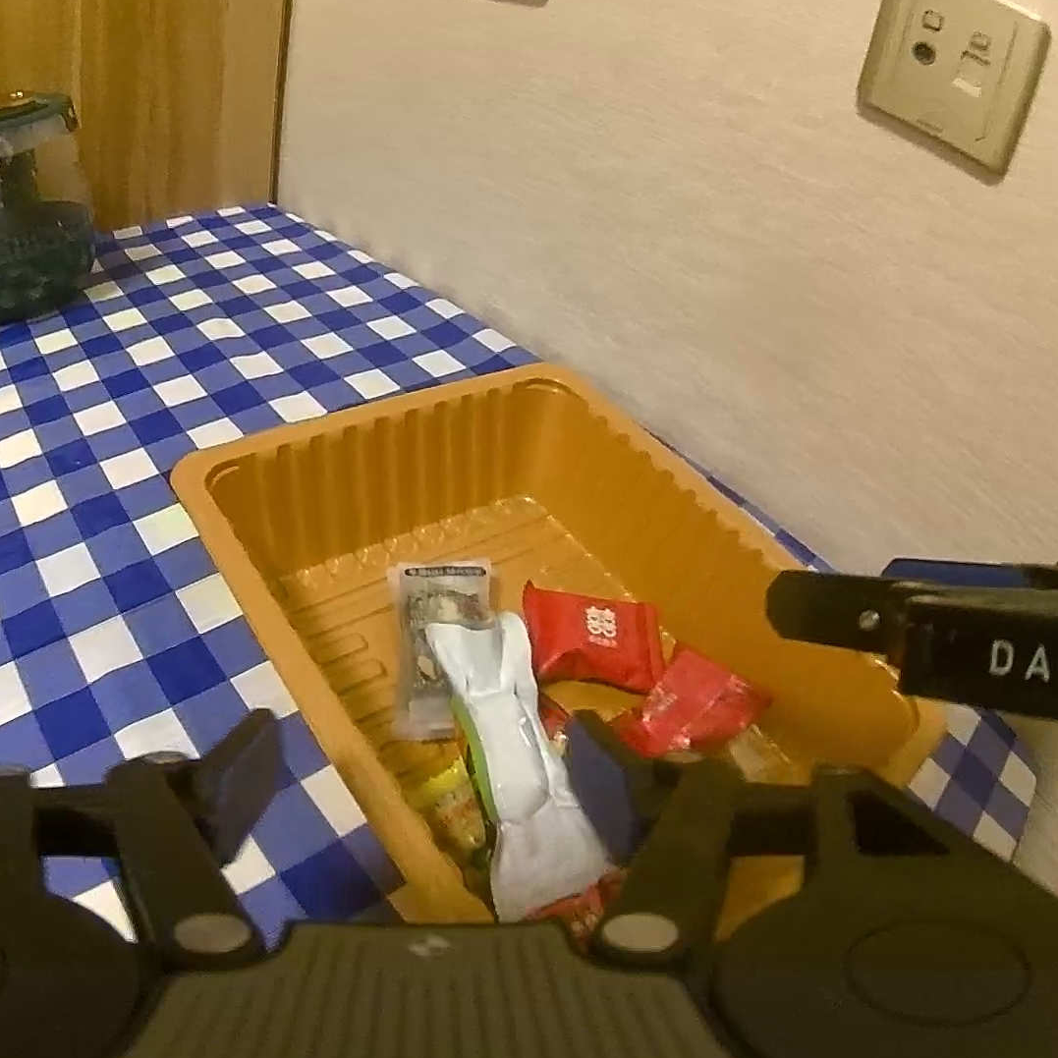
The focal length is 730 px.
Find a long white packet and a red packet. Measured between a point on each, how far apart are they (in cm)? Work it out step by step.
Long white packet: at (527, 770), depth ≈ 24.1 cm
Red packet: at (590, 638), depth ≈ 29.7 cm
Difference in the image plane ≈ 5.1 cm
Depth difference = 29.7 - 24.1 = 5.6 cm
Distance = sqrt(difference in the image plane^2 + depth difference^2) = sqrt(5.1^2 + 5.6^2) = 7.6 cm
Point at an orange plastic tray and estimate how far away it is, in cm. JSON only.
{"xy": [369, 426], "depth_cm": 32.4}
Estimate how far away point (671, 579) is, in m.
0.332
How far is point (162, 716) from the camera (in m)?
0.275
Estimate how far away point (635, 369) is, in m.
0.449
